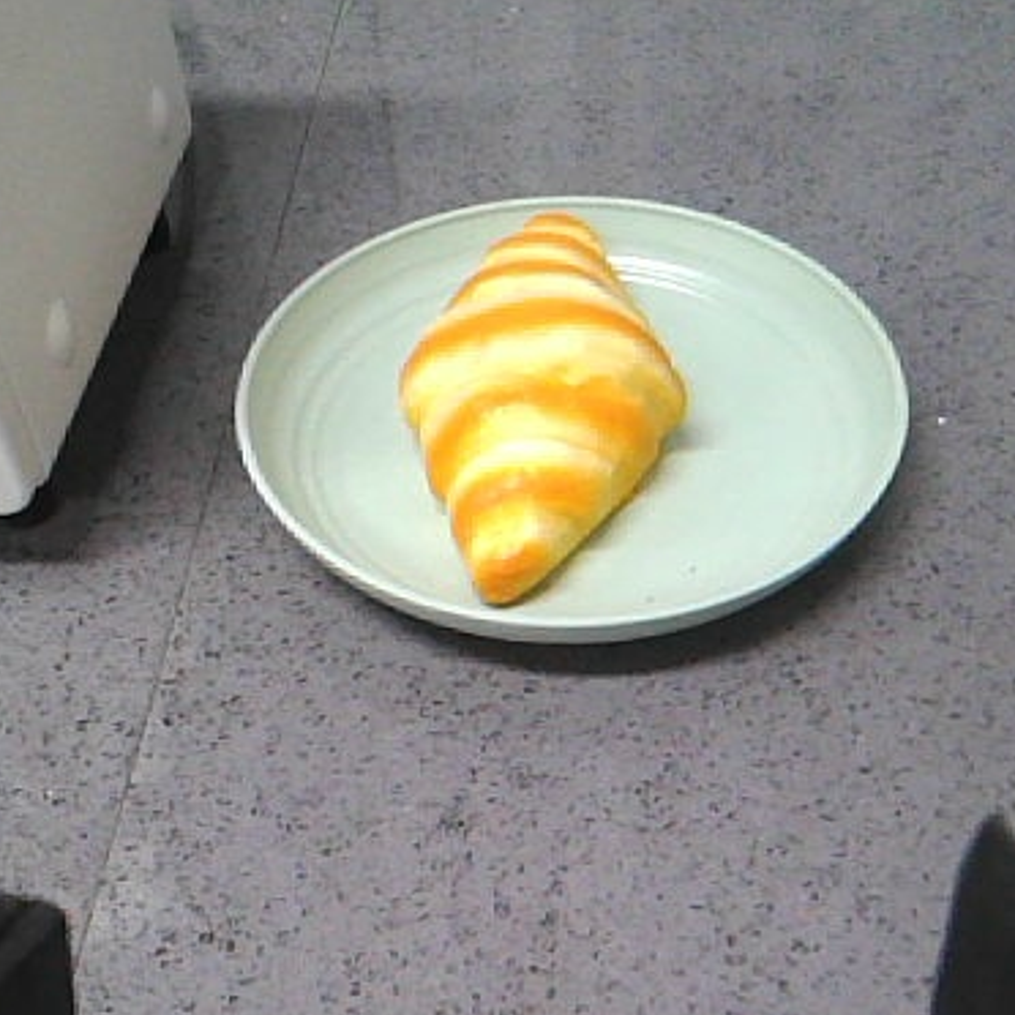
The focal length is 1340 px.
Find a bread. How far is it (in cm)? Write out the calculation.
Location: (544, 394)
Endpoints: (426, 466), (652, 333)
Size in pixels = √((652 - 426)² + (466 - 333)²) = 262 px
Real size ≈ 7.4 cm
Depth = focal length · real size / size in pixels = 1340 · 7.4 / 262 = 37.8 cm
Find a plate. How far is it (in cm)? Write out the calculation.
Location: (781, 462)
Endpoints: (236, 420), (907, 420)
Size in pixels = 907 - 236 = 671 px
Real size ≈ 19.3 cm
Depth = focal length · real size / size in pixels = 1340 · 19.3 / 671 = 38.5 cm
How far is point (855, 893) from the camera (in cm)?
31.4
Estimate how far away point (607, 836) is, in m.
0.327
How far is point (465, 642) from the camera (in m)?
0.371
